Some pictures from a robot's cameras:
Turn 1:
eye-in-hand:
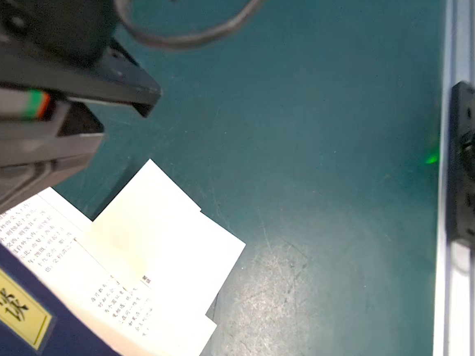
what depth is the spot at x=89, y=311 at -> 16.0 cm
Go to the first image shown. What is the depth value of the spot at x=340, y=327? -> 22.9 cm
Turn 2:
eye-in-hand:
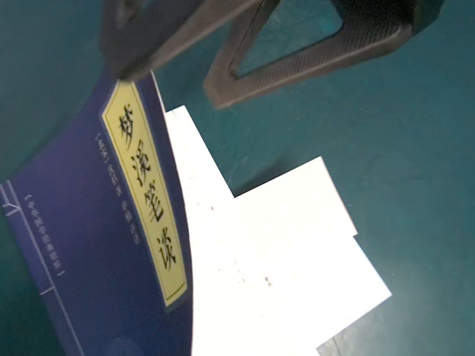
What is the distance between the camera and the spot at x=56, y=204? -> 15.2 cm
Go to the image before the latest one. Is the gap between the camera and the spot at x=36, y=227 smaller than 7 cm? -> no
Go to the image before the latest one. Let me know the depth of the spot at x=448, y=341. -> 26.3 cm
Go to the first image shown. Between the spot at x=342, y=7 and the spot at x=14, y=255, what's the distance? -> 41.4 cm
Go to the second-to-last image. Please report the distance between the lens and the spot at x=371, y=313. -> 24.4 cm
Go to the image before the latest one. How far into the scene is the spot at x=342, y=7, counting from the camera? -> 37.8 cm
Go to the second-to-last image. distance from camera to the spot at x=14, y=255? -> 9.0 cm
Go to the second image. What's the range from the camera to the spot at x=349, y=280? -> 19.3 cm
